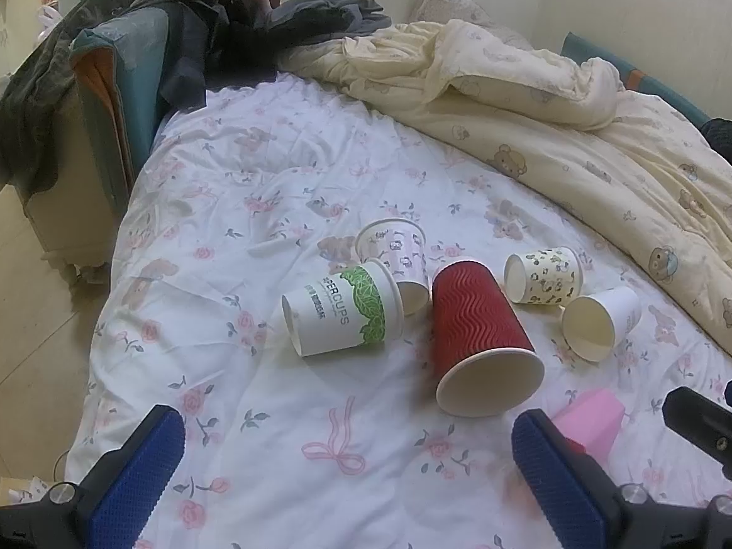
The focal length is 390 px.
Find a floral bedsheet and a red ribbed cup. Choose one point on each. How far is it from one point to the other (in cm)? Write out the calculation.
Floral bedsheet: at (345, 526), depth ≈ 22.9 cm
Red ribbed cup: at (480, 343), depth ≈ 26.1 cm
Offset in the image plane ≈ 15.4 cm
Depth offset = 26.1 - 22.9 = 3.2 cm
Straight-line distance = sqrt(offset in the image plane^2 + depth offset^2) = sqrt(15.4^2 + 3.2^2) = 15.7 cm
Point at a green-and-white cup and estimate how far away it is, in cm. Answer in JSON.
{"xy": [342, 318], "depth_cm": 28.8}
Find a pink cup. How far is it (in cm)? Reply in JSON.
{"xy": [593, 422], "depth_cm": 24.4}
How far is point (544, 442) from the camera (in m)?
0.09
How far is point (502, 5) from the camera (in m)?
1.28
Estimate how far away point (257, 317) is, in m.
0.33
